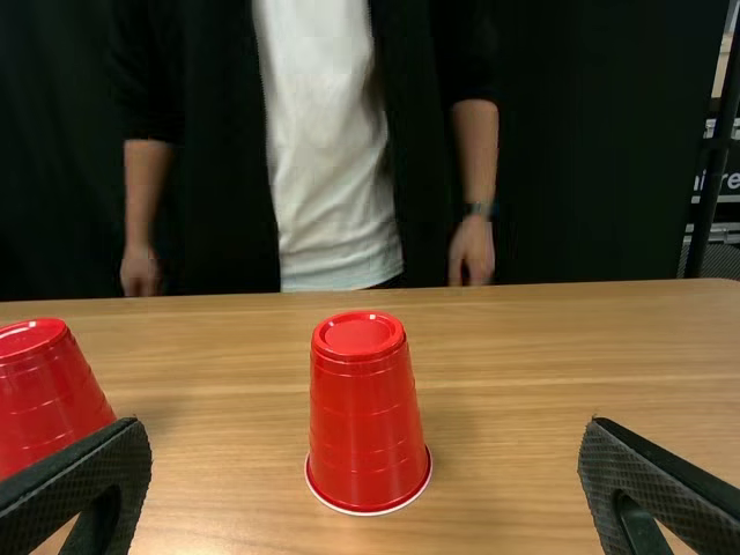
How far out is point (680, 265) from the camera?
3.331ft

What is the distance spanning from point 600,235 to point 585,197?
91mm

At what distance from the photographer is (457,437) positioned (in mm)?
363

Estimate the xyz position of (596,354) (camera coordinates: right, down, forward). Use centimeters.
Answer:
(24.1, 7.7, 46.0)

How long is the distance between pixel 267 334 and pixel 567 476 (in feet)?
1.159

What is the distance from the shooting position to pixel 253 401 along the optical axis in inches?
16.61

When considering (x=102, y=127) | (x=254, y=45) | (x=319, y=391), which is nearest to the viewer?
(x=319, y=391)

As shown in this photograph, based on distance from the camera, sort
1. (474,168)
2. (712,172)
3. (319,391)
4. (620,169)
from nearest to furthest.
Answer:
1. (319,391)
2. (474,168)
3. (620,169)
4. (712,172)

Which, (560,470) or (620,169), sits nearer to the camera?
(560,470)

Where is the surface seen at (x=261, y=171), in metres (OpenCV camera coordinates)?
(-0.142, -0.152, 0.631)

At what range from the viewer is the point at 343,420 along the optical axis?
0.944ft

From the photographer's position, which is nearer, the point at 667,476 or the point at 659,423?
the point at 667,476

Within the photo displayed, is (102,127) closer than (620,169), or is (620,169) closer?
(102,127)

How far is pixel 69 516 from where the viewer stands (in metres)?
0.071

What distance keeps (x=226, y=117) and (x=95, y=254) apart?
429mm

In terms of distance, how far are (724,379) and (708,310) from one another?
0.506 ft

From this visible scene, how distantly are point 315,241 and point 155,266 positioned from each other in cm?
27.6

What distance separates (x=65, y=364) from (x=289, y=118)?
1.341 ft

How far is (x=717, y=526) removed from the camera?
5.8 centimetres

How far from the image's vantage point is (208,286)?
2.291ft

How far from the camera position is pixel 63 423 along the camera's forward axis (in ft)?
1.061

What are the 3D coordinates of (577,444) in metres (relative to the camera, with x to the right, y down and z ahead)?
(0.167, 0.129, 0.346)

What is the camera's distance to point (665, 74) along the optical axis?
0.802m
